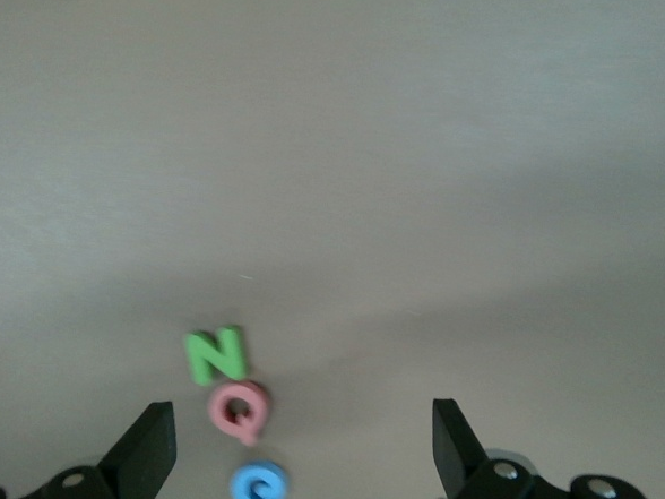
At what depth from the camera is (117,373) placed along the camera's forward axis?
0.269 metres

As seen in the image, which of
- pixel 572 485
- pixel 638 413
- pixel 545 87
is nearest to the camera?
pixel 572 485

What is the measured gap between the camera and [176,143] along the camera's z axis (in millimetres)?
250

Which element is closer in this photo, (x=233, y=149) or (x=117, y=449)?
(x=117, y=449)

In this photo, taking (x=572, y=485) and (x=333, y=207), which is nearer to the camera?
(x=572, y=485)

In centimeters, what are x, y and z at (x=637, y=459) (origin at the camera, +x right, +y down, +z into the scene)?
(18.7, 12.9, 26.5)

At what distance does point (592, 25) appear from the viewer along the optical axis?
237 mm

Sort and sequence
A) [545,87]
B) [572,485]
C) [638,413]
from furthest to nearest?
1. [638,413]
2. [545,87]
3. [572,485]

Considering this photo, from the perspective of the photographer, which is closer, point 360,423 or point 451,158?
point 451,158

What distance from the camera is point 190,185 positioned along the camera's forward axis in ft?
0.830

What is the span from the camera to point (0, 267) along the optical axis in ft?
0.862

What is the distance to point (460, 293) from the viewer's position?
256mm

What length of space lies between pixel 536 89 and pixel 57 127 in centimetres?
27.4

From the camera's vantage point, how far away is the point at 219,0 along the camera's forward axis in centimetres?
24.1

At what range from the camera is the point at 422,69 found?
0.794 feet

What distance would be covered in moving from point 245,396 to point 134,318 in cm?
8.3

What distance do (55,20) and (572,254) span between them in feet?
1.060

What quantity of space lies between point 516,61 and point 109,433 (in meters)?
0.330

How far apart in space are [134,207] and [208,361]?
0.333 feet

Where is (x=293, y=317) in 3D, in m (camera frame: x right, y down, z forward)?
(-0.023, 0.040, 0.261)

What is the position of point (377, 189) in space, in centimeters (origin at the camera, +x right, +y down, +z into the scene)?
(2.5, -3.4, 25.0)

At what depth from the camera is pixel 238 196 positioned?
9.95 inches

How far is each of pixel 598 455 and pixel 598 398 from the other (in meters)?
0.037
